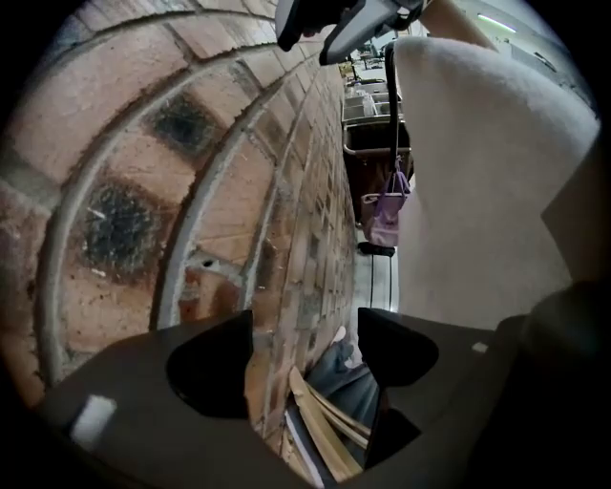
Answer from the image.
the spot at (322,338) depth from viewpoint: 34 centimetres
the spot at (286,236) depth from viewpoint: 18 centimetres
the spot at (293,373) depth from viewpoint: 18 centimetres
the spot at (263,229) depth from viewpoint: 14 centimetres
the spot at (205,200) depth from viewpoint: 8 centimetres
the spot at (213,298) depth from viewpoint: 8 centimetres
